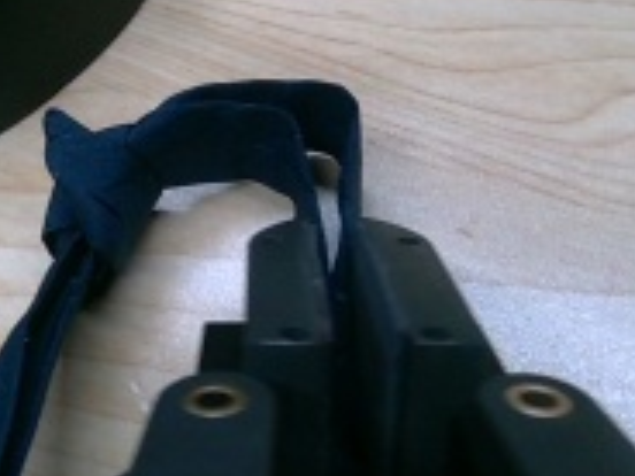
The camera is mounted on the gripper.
Question: Tell me the distance from the viewpoint to the dark strap seen at <112, 181>.
[A] 32.3 cm [B] 10.3 cm [C] 5.8 cm [D] 18.2 cm
Answer: [B]

Question: What depth would a depth sensor at the camera report for the spot at <619, 22>?
[A] 7.9 cm [B] 14.1 cm
Answer: [B]

Question: Of the two, the spot at <36, 70> and the spot at <119, 463>, which one is farther back?
[A] the spot at <119, 463> [B] the spot at <36, 70>
Answer: [B]

